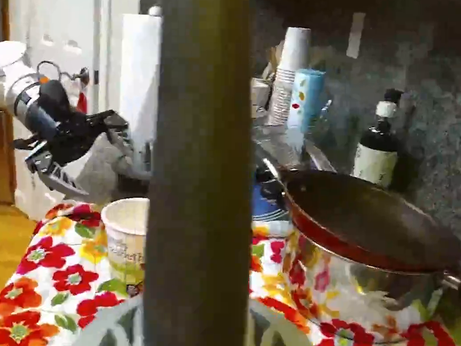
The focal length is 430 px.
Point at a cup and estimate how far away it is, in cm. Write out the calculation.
Location: (126, 216)
Endpoints: (120, 278), (125, 198)
Apparent span = sqrt((125 - 120)^2 + (278 - 198)^2) = 80 px
True span: about 9.5 cm
Distance = focal length * true span / apparent span = 430 * 9.5 / 80 = 51.1 cm
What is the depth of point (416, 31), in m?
0.785
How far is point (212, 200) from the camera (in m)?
0.084
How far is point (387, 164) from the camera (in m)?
0.716
